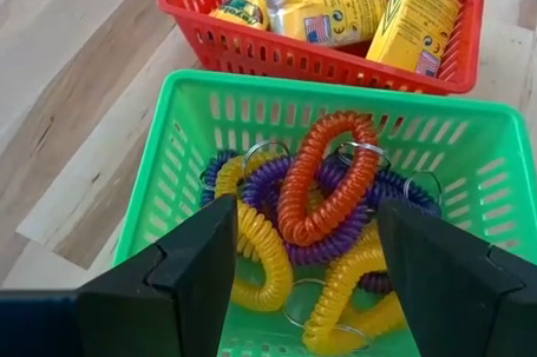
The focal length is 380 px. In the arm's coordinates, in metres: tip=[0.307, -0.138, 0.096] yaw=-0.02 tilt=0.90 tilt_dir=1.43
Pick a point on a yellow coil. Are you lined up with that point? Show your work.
Yellow coil: at (262, 298)
Going straight down, the gripper lands at: (280, 258)
Gap right in the image ~ -0.005 m
Gap up in the image ~ -0.012 m
Image right, in the arm's axes = (cos(yaw), sin(yaw)) = (cos(-0.02), sin(-0.02)) = (1.000, -0.020)
Image up, in the arm's axes = (-sin(yaw), cos(yaw)) = (0.020, 1.000)
Move = gap right * image right + gap up * image up = -0.005 * (1.000, -0.020) + (-0.012) * (0.020, 1.000) = (-0.005, -0.012) m
Goal = tip + move = (0.307, -0.138) + (-0.005, -0.012) = (0.302, -0.150) m
Distance to move = sqrt((-0.005)**2 + (-0.012)**2) = 0.013 m
Lined up (within 0.02 m)? 0.013 < 0.02, so yes
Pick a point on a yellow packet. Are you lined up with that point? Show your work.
Yellow packet: at (241, 10)
Going straight down, the gripper lands at: (280, 258)
Gap right in the image ~ -0.021 m
Gap up in the image ~ 0.127 m
Image right, in the arm's axes = (cos(yaw), sin(yaw)) = (cos(-0.02), sin(-0.02)) = (1.000, -0.020)
Image up, in the arm's axes = (-sin(yaw), cos(yaw)) = (0.020, 1.000)
Move = gap right * image right + gap up * image up = -0.021 * (1.000, -0.020) + 0.127 * (0.020, 1.000) = (-0.018, 0.127) m
Goal = tip + move = (0.307, -0.138) + (-0.018, 0.127) = (0.289, -0.011) m
Distance to move = sqrt((-0.018)**2 + 0.127**2) = 0.128 m
Lined up (within 0.02 m)? 0.128 >= 0.02, so no
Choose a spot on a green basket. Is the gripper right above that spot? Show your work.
Green basket: at (449, 136)
Going straight down, the gripper lands at: (280, 258)
Gap right in the image ~ 0.078 m
Gap up in the image ~ 0.056 m
Image right, in the arm's axes = (cos(yaw), sin(yaw)) = (cos(-0.02), sin(-0.02)) = (1.000, -0.020)
Image up, in the arm's axes = (-sin(yaw), cos(yaw)) = (0.020, 1.000)
Move = gap right * image right + gap up * image up = 0.078 * (1.000, -0.020) + 0.056 * (0.020, 1.000) = (0.079, 0.054) m
Goal = tip + move = (0.307, -0.138) + (0.079, 0.054) = (0.386, -0.084) m
Distance to move = sqrt(0.079**2 + 0.054**2) = 0.096 m
Lined up (within 0.02 m)? 0.096 >= 0.02, so no
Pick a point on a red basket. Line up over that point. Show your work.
Red basket: at (236, 47)
Going straight down, the gripper lands at: (280, 258)
Gap right in the image ~ -0.021 m
Gap up in the image ~ 0.108 m
Image right, in the arm's axes = (cos(yaw), sin(yaw)) = (cos(-0.02), sin(-0.02)) = (1.000, -0.020)
Image up, in the arm's axes = (-sin(yaw), cos(yaw)) = (0.020, 1.000)
Move = gap right * image right + gap up * image up = -0.021 * (1.000, -0.020) + 0.108 * (0.020, 1.000) = (-0.019, 0.108) m
Goal = tip + move = (0.307, -0.138) + (-0.019, 0.108) = (0.288, -0.030) m
Distance to move = sqrt((-0.019)**2 + 0.108**2) = 0.110 m
Lined up to begin with (within 0.02 m)? 0.110 >= 0.02, so no
